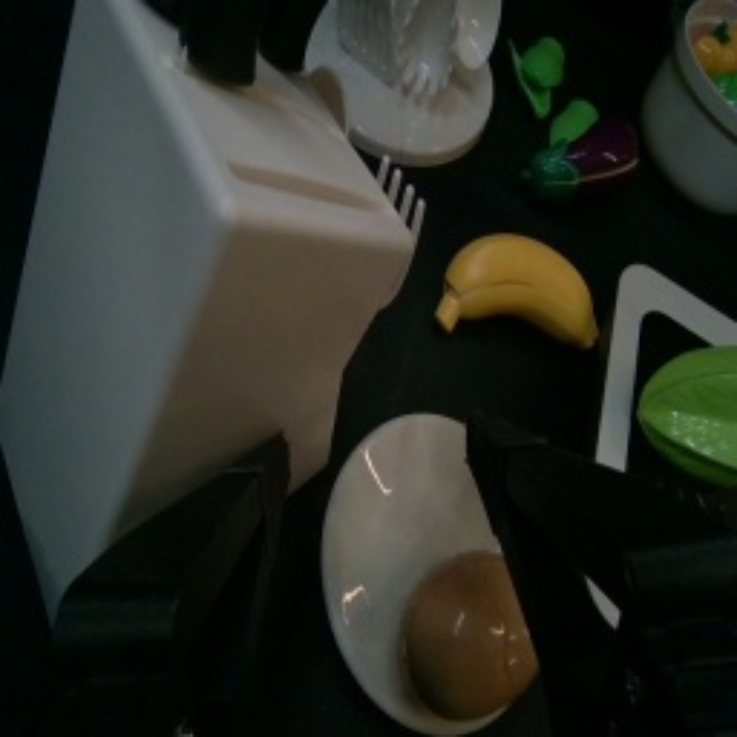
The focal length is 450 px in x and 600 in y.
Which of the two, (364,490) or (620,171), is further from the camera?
(620,171)

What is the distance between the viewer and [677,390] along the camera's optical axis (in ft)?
0.628

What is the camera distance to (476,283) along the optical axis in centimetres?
23.7

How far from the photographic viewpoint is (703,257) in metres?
0.310

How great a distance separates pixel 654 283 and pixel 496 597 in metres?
0.170

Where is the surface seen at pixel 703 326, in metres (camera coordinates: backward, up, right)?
(-0.242, 0.018, 0.181)

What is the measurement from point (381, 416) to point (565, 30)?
31.4cm

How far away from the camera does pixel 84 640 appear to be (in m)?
0.069

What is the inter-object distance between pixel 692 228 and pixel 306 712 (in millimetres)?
341

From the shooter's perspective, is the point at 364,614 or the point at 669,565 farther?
the point at 364,614

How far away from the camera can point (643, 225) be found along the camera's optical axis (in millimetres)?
309

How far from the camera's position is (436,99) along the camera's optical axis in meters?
0.288

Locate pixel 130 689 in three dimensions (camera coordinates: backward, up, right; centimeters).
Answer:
(-6.9, -3.7, -3.7)

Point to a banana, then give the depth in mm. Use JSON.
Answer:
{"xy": [522, 289], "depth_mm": 237}

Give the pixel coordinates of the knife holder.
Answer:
(188, 274)

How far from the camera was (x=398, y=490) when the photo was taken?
0.657 feet

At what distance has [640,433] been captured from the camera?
20.7 centimetres

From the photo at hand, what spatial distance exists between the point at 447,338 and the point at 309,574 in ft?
0.384

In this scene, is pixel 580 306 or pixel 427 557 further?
pixel 580 306

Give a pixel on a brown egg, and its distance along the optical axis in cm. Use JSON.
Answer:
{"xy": [462, 620], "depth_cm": 15.7}
